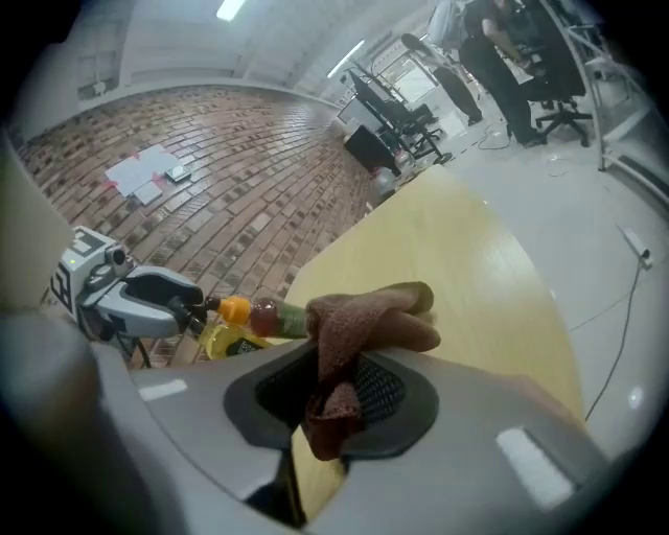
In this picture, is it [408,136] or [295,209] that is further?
[408,136]

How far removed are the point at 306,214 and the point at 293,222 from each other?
0.12 meters

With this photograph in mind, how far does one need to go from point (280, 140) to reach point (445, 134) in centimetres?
273.6

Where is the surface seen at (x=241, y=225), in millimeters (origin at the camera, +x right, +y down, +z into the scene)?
(-376, -148, 580)

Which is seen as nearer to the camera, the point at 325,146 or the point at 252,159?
the point at 252,159

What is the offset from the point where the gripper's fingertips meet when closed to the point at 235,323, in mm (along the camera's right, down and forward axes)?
(-105, 17, 49)

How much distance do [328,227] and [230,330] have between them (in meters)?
0.85

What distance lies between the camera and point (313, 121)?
1.71 m

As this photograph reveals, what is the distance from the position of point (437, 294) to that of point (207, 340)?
240 millimetres

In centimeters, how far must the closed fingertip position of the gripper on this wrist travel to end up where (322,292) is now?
24.6

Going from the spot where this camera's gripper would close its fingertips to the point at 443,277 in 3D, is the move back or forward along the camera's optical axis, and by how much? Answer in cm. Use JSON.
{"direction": "forward", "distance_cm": 3.4}

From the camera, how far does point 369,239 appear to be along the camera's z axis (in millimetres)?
322

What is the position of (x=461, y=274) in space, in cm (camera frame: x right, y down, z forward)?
(11.9, 1.2, 12.5)

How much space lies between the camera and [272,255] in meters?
0.62

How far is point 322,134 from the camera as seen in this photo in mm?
1675

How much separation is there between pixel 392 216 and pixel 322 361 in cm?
28.9

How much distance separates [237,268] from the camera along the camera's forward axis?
50.8 centimetres

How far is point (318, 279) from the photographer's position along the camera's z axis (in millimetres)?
419

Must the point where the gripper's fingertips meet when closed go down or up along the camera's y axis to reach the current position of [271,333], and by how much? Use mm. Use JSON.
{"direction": "down", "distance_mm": 31}

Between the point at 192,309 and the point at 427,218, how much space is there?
0.33 metres

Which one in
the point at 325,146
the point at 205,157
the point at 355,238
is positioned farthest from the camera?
the point at 325,146

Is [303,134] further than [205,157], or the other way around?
[303,134]

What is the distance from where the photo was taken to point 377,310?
8.3 cm

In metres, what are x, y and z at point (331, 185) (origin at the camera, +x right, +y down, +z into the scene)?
(-0.023, -0.615, 1.203)

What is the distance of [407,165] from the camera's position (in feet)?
5.77

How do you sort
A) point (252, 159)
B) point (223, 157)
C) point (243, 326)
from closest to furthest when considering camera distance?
point (243, 326), point (223, 157), point (252, 159)

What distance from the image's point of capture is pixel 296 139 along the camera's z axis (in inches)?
46.76
